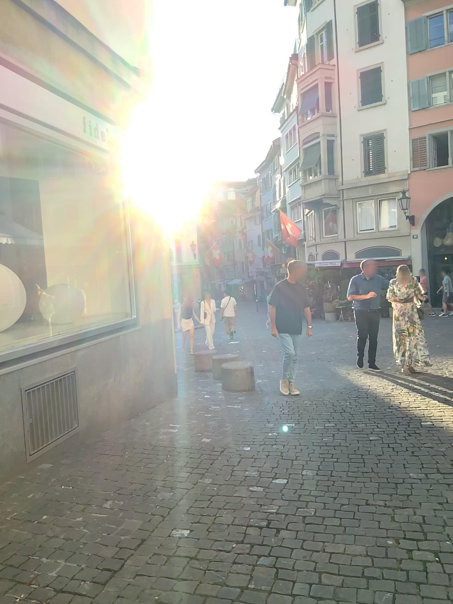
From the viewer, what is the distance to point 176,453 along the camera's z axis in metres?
4.30

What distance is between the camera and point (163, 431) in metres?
4.92

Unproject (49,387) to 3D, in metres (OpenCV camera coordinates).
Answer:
(-1.49, 0.77, 4.25)

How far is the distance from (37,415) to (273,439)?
82.2 inches

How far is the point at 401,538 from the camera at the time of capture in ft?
8.91

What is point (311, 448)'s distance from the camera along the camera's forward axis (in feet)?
14.3

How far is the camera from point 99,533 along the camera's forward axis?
2.88 meters

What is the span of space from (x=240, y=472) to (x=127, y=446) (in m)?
1.17

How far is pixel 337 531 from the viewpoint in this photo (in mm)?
2828

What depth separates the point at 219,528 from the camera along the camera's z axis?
2906mm

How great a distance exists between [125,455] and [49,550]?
1.52 metres

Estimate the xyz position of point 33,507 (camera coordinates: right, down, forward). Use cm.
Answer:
(-123, 135, 320)

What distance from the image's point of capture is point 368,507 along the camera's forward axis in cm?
311

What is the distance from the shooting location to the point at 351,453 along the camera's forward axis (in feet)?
13.6

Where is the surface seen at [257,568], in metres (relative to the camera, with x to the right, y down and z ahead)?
(0.16, 1.35, 2.48)
